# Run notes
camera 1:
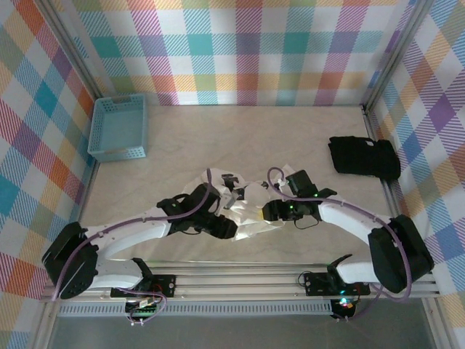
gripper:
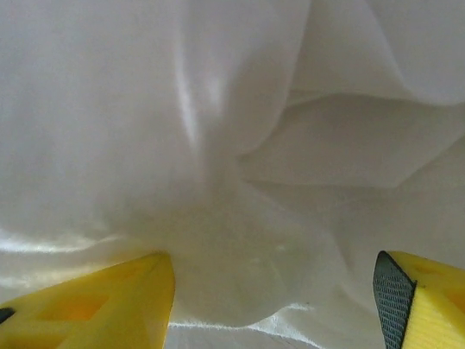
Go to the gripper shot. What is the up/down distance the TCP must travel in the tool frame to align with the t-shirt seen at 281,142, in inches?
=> up 0.8
